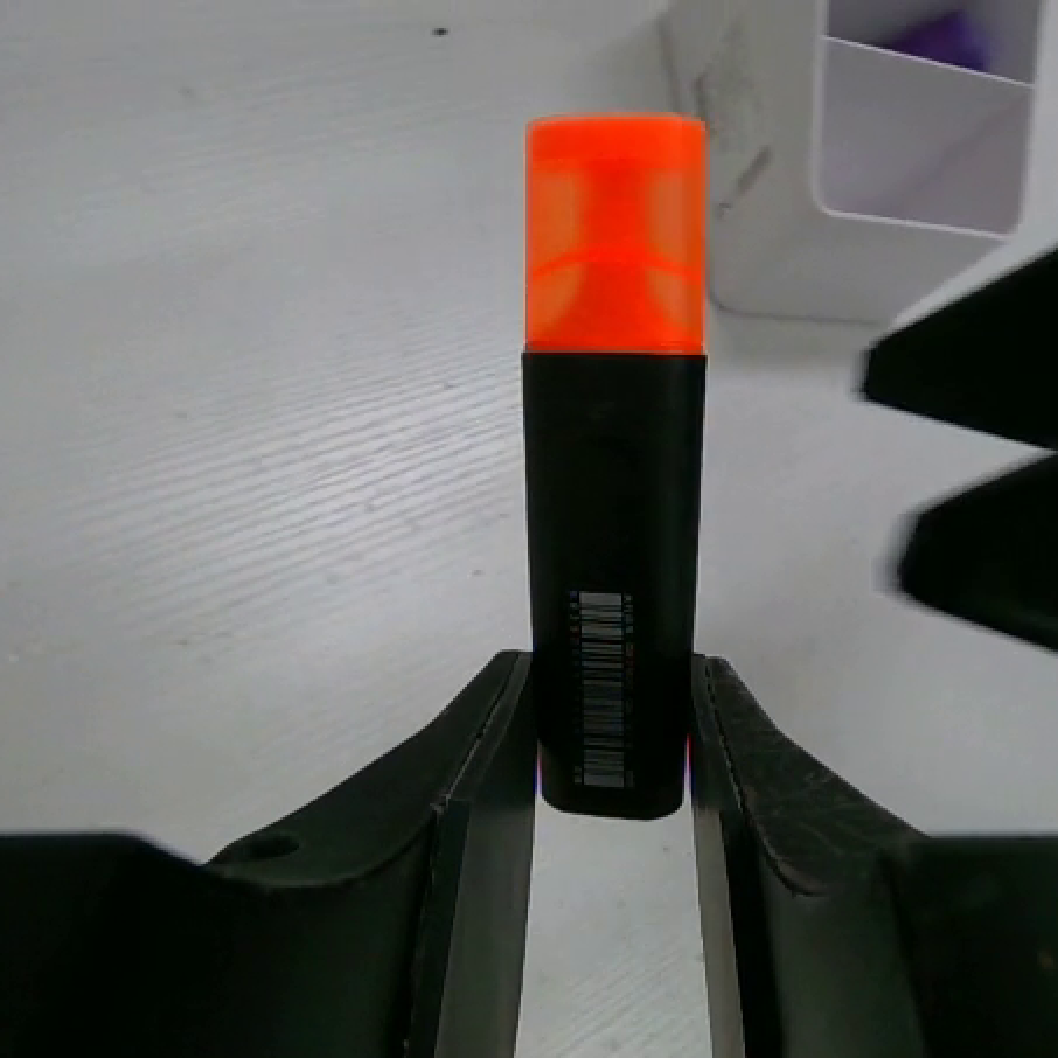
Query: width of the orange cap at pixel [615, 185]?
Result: Best guess: 2.5 cm.
